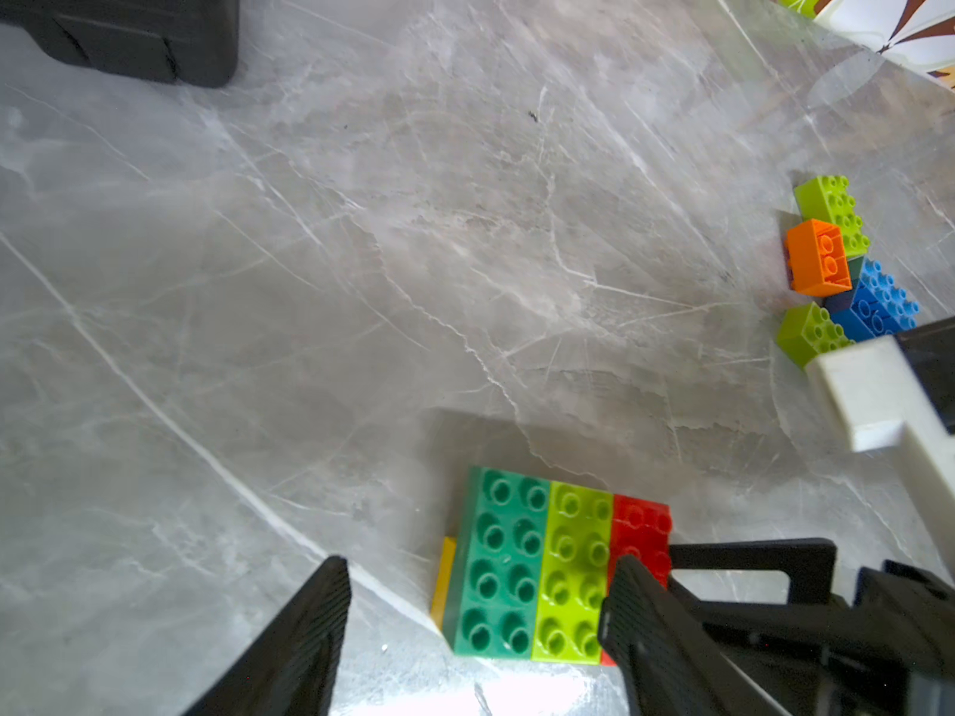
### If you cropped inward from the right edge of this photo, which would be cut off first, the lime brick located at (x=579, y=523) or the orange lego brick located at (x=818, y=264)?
The orange lego brick.

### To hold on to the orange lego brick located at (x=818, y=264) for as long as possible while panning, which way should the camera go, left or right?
Right.

